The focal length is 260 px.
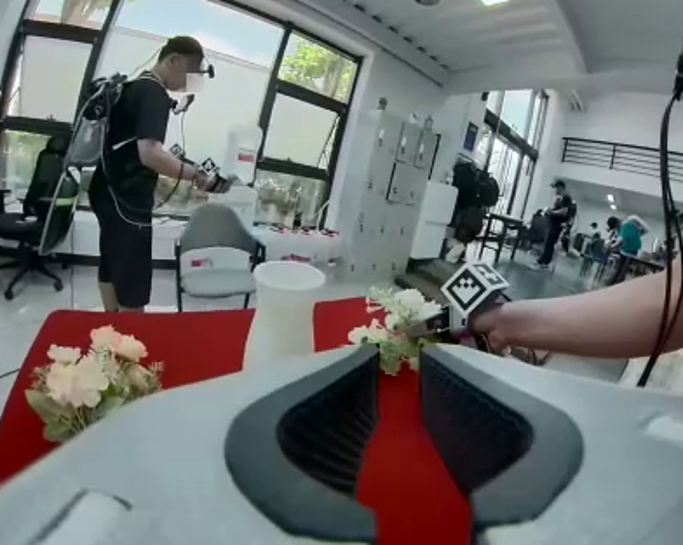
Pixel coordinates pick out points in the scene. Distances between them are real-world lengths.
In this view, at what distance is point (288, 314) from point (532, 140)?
497.6cm

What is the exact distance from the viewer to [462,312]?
0.393 m

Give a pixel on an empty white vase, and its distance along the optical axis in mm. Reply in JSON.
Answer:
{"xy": [284, 309], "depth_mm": 293}

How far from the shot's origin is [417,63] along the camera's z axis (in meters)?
2.468

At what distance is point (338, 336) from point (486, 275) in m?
0.360

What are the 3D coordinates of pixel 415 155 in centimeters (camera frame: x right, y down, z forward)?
(78.8, -128.9, 263.5)

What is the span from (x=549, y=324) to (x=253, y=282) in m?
1.521

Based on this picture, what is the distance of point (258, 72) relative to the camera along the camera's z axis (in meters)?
2.263

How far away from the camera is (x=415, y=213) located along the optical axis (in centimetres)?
298.2

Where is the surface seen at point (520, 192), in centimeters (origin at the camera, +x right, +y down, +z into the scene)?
(301.8, -129.9, 366.0)

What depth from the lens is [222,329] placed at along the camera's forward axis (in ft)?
1.893

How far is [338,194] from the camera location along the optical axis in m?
2.950

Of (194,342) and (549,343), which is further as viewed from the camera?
(194,342)

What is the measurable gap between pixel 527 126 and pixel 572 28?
278.2 centimetres

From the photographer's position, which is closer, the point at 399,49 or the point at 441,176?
the point at 399,49

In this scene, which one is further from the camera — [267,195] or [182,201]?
[267,195]

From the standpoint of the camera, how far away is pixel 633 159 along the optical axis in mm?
2226

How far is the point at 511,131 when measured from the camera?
327.8 cm
